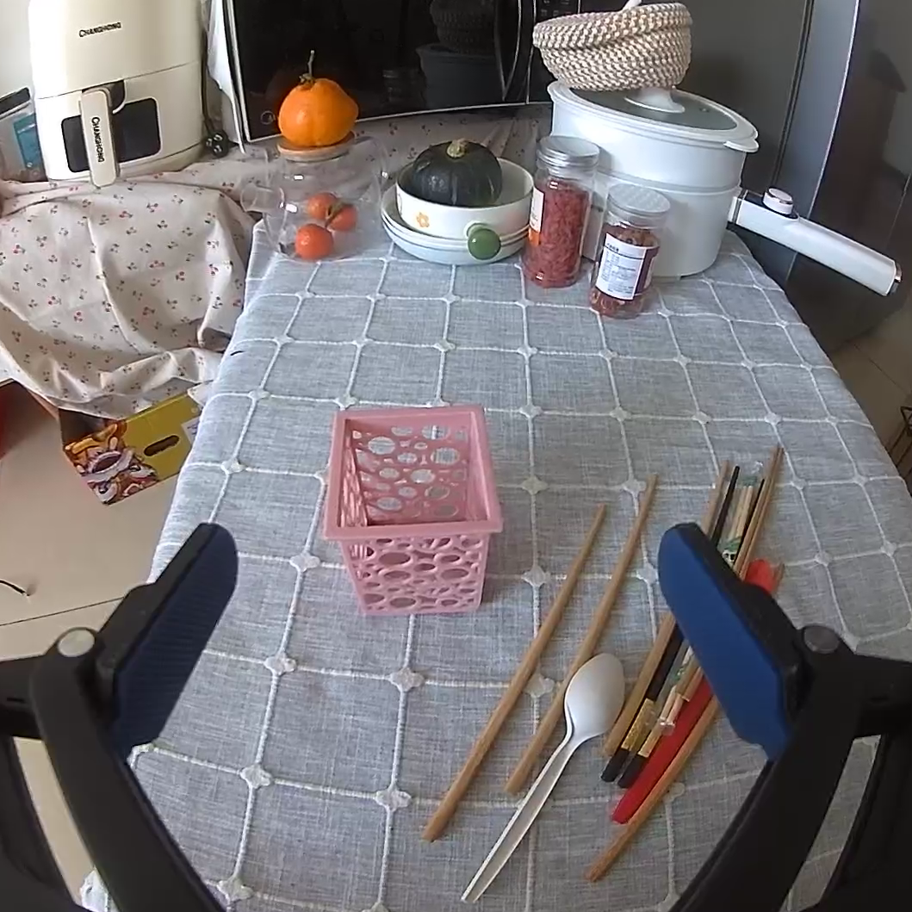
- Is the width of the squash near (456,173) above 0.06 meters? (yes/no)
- yes
